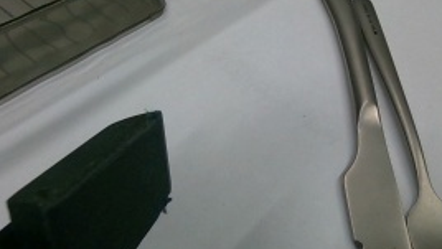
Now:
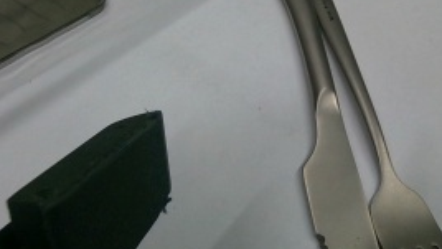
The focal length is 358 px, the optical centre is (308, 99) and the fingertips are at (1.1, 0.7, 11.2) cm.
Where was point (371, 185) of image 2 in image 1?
[409, 197]
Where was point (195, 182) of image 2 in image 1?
[240, 181]
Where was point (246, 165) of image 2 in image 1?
[290, 169]
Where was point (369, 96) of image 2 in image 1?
[409, 111]
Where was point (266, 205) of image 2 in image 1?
[308, 208]
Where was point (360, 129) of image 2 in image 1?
[399, 142]
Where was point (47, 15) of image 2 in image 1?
[114, 18]
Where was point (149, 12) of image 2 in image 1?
[203, 18]
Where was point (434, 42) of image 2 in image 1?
out of view
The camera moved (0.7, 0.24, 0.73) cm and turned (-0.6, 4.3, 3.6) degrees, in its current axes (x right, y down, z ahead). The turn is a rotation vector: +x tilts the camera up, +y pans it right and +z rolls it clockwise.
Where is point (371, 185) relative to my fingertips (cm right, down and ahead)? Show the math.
Same point in image 1: (409, 197)
Lens distortion: small
With the camera's turn undone = (409, 197) rotated by (0.6, -4.3, -3.6) degrees = (386, 186)
Parallax in x = 386 - 371 = 15 px
Pixels from centre = 386 - 308 = 78 px
Depth = (focal length * move right - pixels from centre * move ahead) / parallax = (358 * 0.7 - 78 * 0.73) / 15 = (250.6 - 56.94) / 15 = 193.66 / 15 = 12.9 cm
Right of the camera = (x - centre x) * depth / focal length = (371 - 308) * 12.9 / 358 = 2.3 cm
Down from the camera = (y - centre y) * depth / focal length = (185 - 99) * 12.9 / 358 = 3.1 cm
Offset = (right, down, depth) - fingertips = (2.3, 3.1, 12.9) - (1.1, 0.7, 11.2) = (1.2, 2.4, 1.7) cm
If I closed now, would that point be between the fingertips? no
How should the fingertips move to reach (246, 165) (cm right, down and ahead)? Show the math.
Same point in image 1: (290, 169)
Lens distortion: small
With the camera's turn undone = (290, 169) rotated by (0.6, -4.3, -3.6) degrees = (267, 167)
Parallax in x = 267 - 246 = 21 px
Pixels from centre = 267 - 308 = -41 px
Depth = (focal length * move right - pixels from centre * move ahead) / parallax = (358 * 0.7 - (-41) * 0.73) / 21 = (250.6 - (-29.93)) / 21 = 280.53 / 21 = 13.4 cm
Right of the camera = (x - centre x) * depth / focal length = (246 - 308) * 13.4 / 358 = -2.3 cm
Down from the camera = (y - centre y) * depth / focal length = (165 - 99) * 13.4 / 358 = 2.5 cm
Offset = (right, down, depth) - fingertips = (-2.3, 2.5, 13.4) - (1.1, 0.7, 11.2) = (-3.4, 1.8, 2.2) cm
If I closed now, would that point be between the fingertips? no
